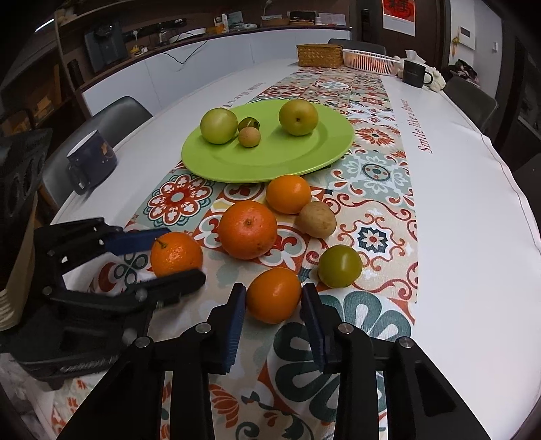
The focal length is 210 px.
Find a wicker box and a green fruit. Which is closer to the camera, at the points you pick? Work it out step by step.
Wicker box: pixel (312, 55), depth: about 56.5 cm
Green fruit: pixel (340, 265), depth: about 12.1 cm
Depths: 12.1 < 56.5
Closer to the camera: green fruit
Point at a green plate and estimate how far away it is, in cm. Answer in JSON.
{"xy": [280, 153], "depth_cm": 22.6}
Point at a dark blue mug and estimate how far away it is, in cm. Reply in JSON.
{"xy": [102, 159], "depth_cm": 25.4}
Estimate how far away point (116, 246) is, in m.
0.12
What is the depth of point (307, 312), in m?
0.10
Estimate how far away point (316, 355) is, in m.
0.07
